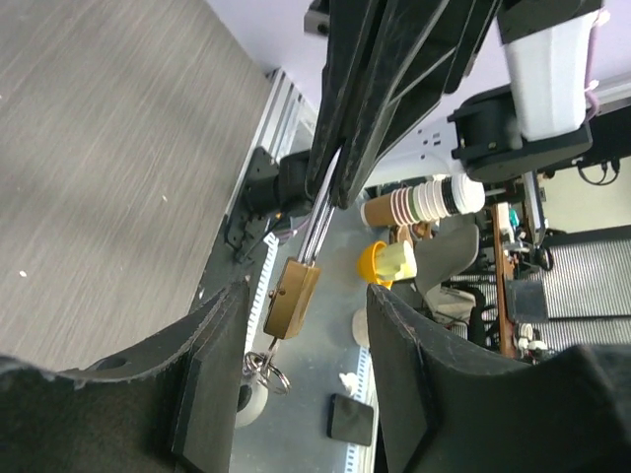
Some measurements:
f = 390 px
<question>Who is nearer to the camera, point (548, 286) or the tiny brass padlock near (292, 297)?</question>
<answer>The tiny brass padlock near (292, 297)</answer>
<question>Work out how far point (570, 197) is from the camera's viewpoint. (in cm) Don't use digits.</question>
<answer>Four hundred ten centimetres</answer>
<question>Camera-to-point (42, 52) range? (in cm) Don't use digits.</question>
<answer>Forty-one centimetres</answer>
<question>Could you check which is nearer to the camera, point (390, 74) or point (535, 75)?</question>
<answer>Point (390, 74)</answer>
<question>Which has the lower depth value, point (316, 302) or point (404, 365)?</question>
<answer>Point (404, 365)</answer>
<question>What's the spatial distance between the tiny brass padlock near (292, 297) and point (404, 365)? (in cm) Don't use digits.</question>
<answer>Five centimetres</answer>
